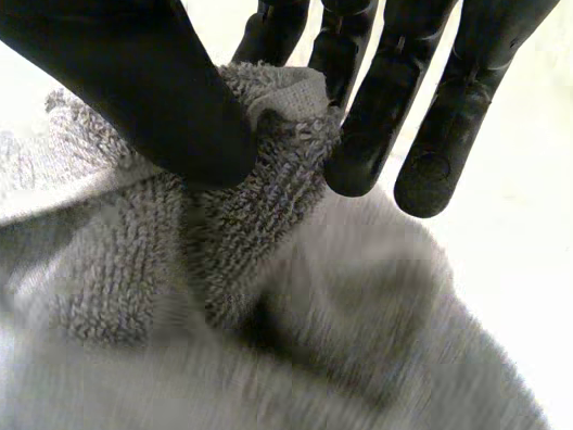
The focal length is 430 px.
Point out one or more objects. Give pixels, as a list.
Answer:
- towel (303, 381)

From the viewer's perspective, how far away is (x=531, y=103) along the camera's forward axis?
1.659ft

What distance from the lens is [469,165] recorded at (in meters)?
0.554

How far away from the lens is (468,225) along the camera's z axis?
1.529 ft

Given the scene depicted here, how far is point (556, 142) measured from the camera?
50.9cm

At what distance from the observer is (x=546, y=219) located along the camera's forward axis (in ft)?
1.725

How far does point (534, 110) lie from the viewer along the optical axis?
0.506m

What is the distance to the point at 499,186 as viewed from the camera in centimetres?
54.7
